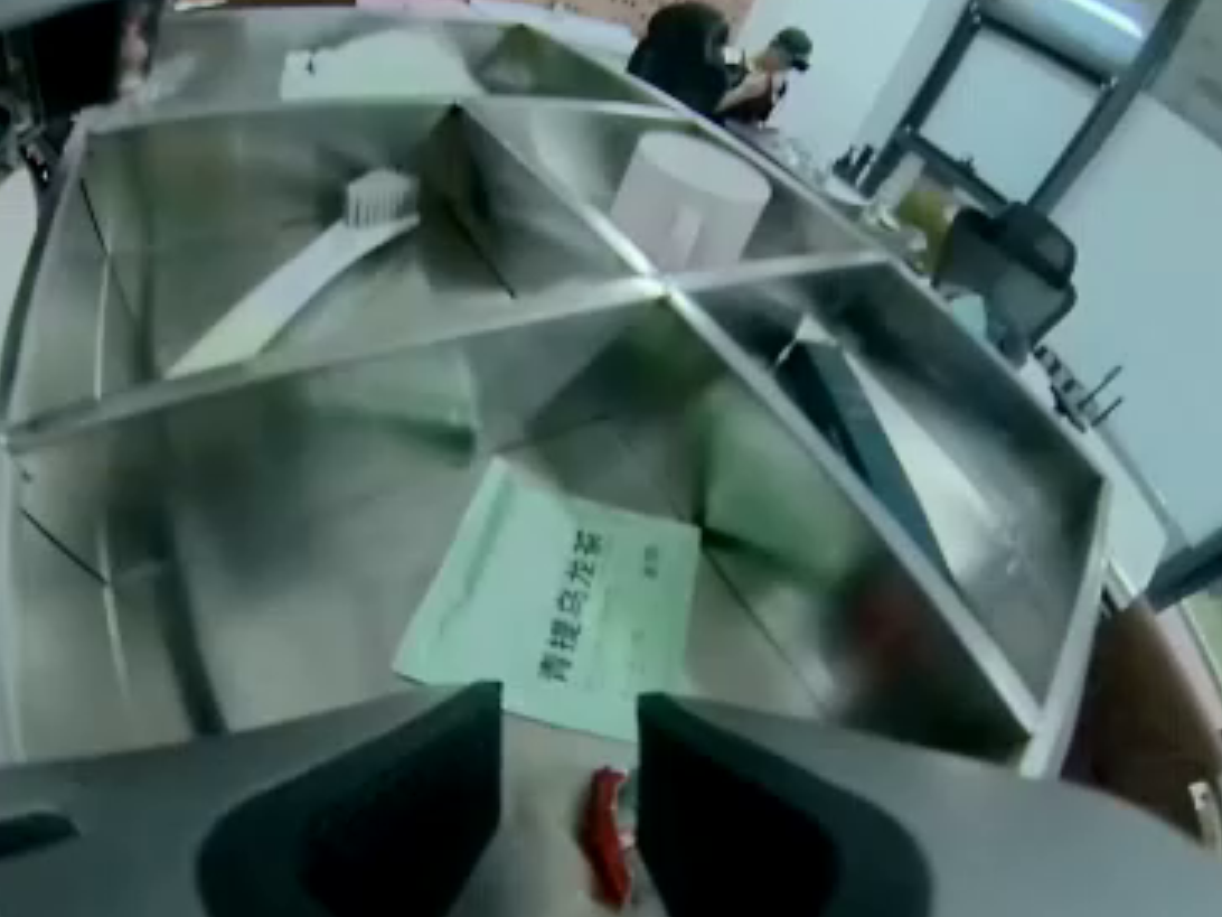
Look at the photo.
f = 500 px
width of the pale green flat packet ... 8.9 centimeters
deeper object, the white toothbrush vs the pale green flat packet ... the white toothbrush
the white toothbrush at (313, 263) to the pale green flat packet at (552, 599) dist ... 19.5 centimeters
